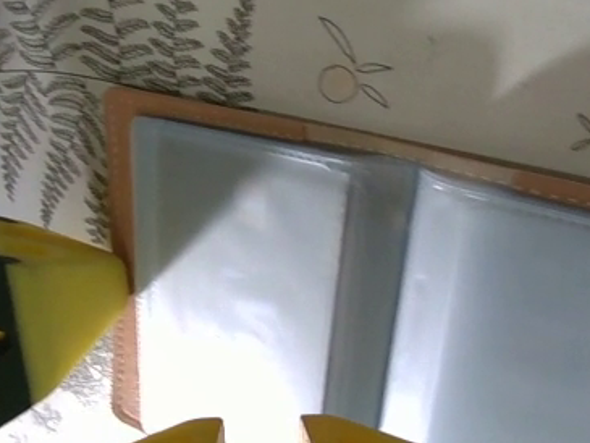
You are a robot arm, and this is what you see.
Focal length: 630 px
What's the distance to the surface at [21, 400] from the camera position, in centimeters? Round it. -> Around 14 cm.
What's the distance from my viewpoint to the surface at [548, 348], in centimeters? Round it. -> Looks like 11 cm.
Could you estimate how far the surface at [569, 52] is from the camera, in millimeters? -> It's 107 mm away.
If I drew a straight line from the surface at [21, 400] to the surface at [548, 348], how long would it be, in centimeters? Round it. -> Estimated: 11 cm.
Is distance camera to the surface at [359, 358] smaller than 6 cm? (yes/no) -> No.
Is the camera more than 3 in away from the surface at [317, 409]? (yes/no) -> Yes.
